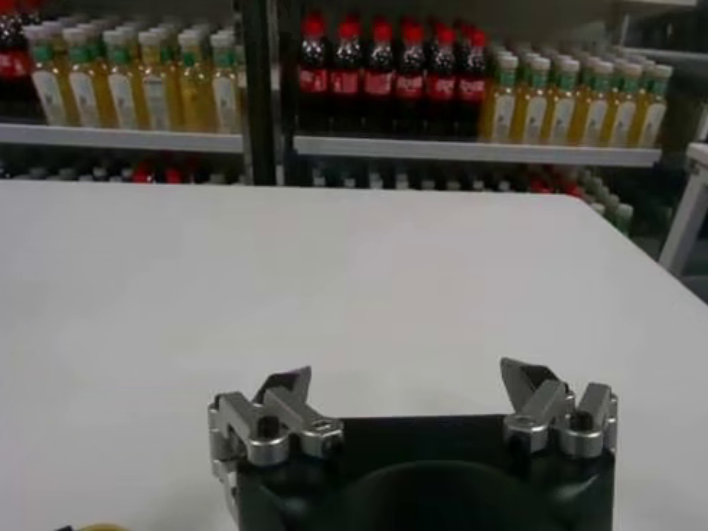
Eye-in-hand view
- Determine whether point <395, 176> is positioned at a distance of less than 600 millimeters from the camera.
= No
- how much farther is point <635, 225> compared to point <169, 45>
I need it in millimetres. Number only.
= 178
- Pick the farther one: point <525, 303> or point <296, 140>.
= point <296, 140>
